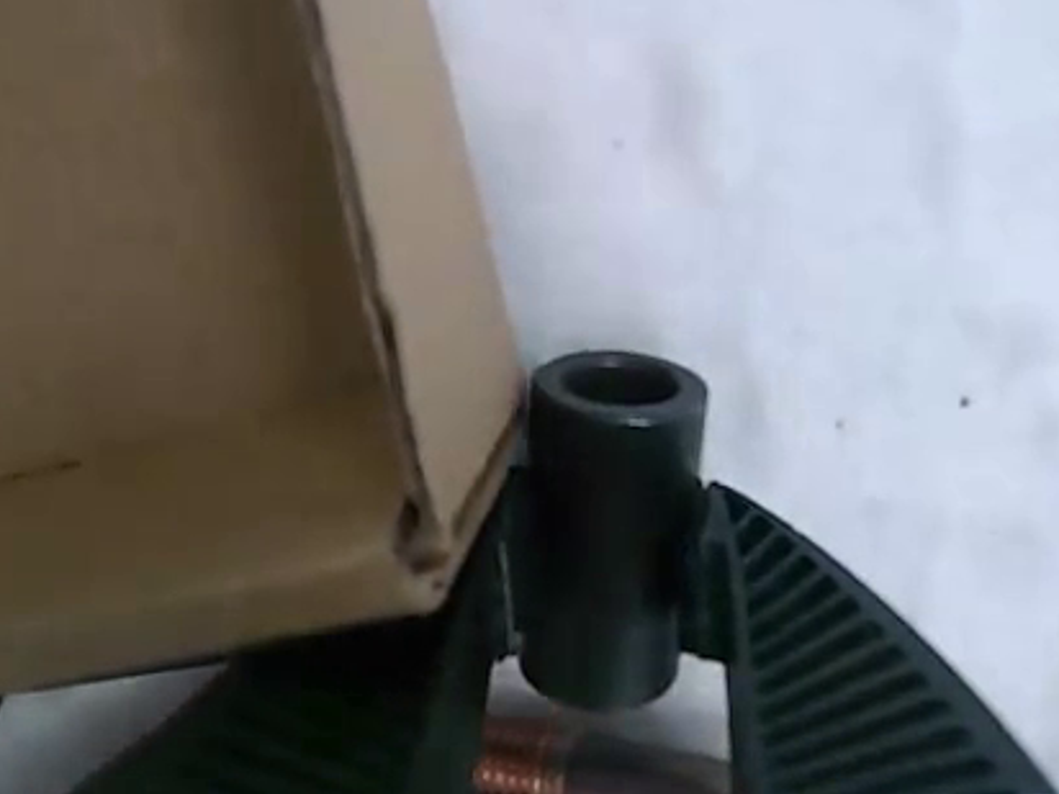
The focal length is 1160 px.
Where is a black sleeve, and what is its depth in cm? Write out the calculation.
Pixel: (610, 520)
Opposite edges: (584, 710), (624, 352)
Span in the image = sqrt((624 - 584)**2 + (710 - 352)**2) = 360 px
Actual span ~ 3.8 cm
Depth = focal length * actual span / span in the image = 1160 * 3.8 / 360 = 12.2 cm
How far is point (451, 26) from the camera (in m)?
0.114
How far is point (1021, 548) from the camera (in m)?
0.129
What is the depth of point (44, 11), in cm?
11.4
